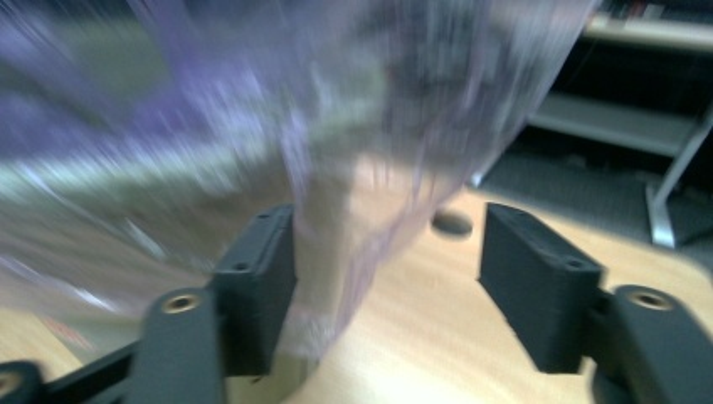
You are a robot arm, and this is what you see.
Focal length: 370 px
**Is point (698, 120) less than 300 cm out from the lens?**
Yes

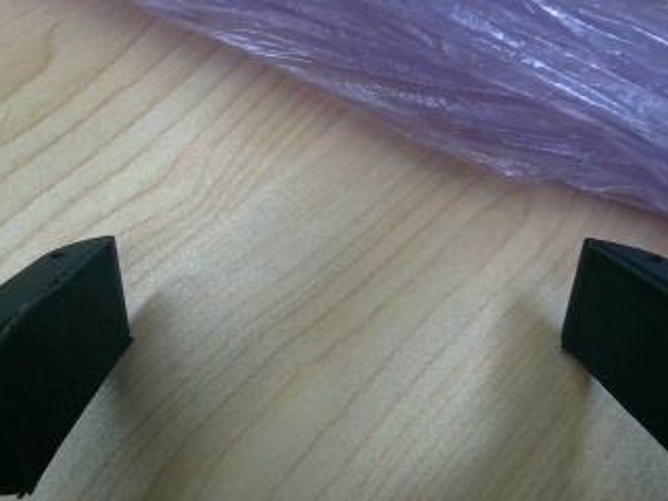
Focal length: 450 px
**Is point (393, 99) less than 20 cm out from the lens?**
Yes

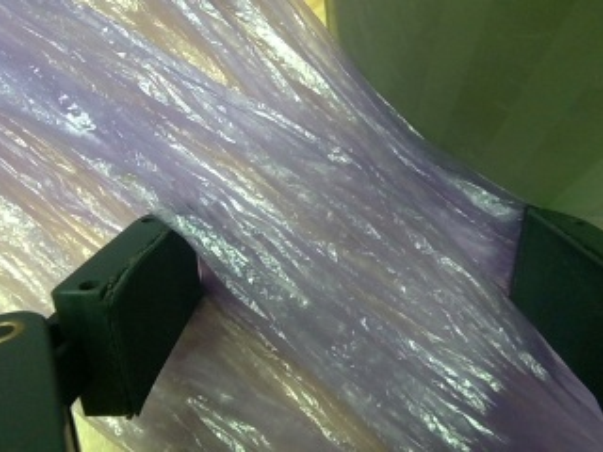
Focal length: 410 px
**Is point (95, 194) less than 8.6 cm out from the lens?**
No

